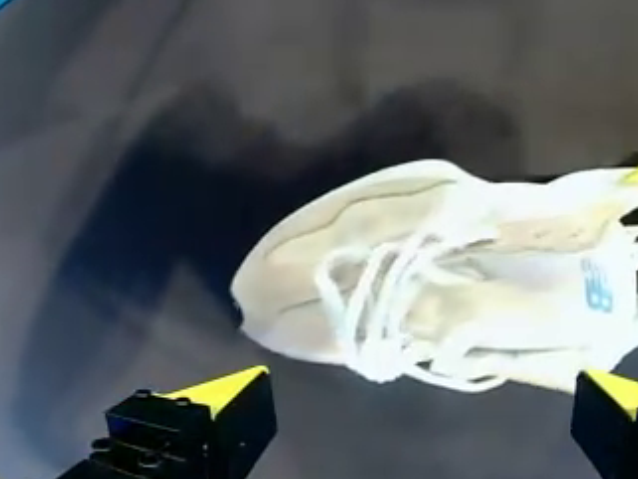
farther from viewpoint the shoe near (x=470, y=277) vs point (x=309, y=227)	point (x=309, y=227)
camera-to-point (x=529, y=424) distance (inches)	10.9
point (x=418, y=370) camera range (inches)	6.9
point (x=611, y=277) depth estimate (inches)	5.8
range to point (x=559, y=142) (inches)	9.1
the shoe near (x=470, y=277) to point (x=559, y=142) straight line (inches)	5.1
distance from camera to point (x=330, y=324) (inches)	8.0
